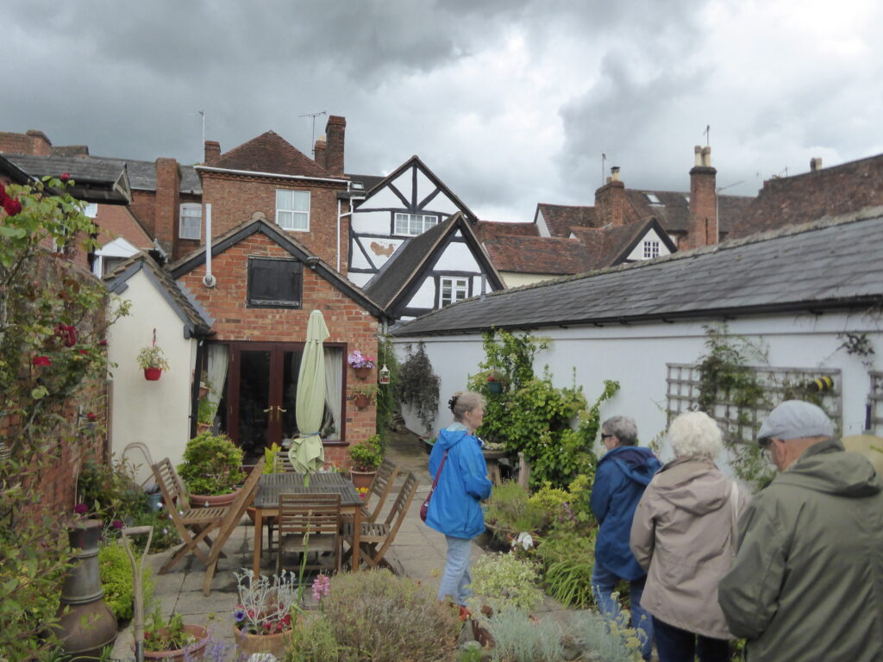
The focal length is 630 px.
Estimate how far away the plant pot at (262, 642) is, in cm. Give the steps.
Endpoints: (234, 636), (290, 640)
Real size ≈ 35.5 cm
Size in the image = √((290 - 234)² + (640 - 636)²) = 56 px
Depth = focal length × real size / size in the image = 630 × 35.5 / 56 = 399.4 cm
